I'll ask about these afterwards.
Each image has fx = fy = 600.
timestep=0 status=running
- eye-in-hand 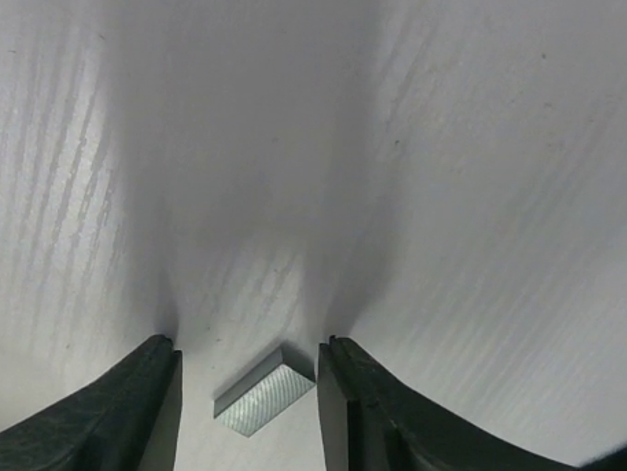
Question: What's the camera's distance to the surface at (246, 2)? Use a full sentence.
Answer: The distance between the lens and the surface at (246, 2) is 10.9 centimeters.

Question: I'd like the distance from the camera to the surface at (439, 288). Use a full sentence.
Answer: The range from the camera to the surface at (439, 288) is 14.8 centimeters.

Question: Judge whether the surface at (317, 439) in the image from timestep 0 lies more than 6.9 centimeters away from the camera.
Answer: yep

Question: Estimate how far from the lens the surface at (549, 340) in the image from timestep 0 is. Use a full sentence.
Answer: The image puts the surface at (549, 340) in the image from timestep 0 at a depth of 16.2 centimeters.

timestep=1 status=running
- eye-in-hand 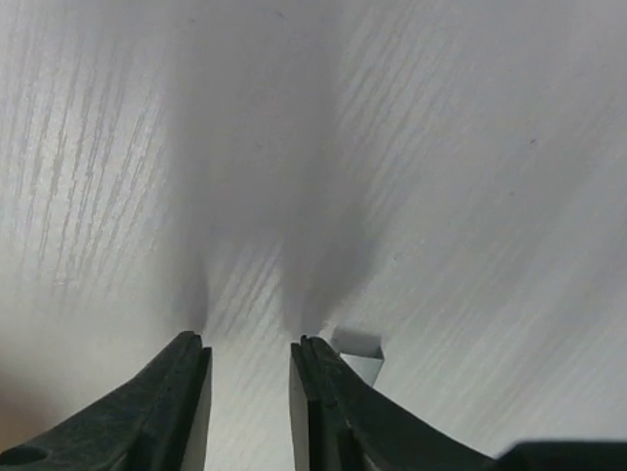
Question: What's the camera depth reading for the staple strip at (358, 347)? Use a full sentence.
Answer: The range from the camera to the staple strip at (358, 347) is 15.9 centimeters.

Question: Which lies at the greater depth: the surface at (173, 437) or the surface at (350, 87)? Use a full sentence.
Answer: As for the surface at (173, 437) and the surface at (350, 87), the farther away is the surface at (350, 87).

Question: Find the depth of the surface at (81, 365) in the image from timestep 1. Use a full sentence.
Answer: The surface at (81, 365) in the image from timestep 1 has a depth from the camera of 15.2 centimeters.

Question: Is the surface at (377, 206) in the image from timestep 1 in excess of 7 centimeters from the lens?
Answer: yep

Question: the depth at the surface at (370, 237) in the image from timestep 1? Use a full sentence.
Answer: Seen from the camera, the surface at (370, 237) in the image from timestep 1 lies at a depth of 14.3 centimeters.

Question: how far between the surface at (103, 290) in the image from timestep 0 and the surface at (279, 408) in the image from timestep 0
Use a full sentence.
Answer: The 3D distance between the surface at (103, 290) in the image from timestep 0 and the surface at (279, 408) in the image from timestep 0 comes to 5.7 centimeters.

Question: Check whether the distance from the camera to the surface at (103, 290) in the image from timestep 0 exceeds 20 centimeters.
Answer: nope

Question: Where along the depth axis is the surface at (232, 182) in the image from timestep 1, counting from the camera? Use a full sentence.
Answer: From where the picture was taken, the surface at (232, 182) in the image from timestep 1 is about 13.2 centimeters away.

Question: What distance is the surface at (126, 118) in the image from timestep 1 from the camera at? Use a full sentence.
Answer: The distance between the lens and the surface at (126, 118) in the image from timestep 1 is 12.2 centimeters.

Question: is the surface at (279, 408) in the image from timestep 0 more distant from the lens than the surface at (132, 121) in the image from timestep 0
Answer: yep

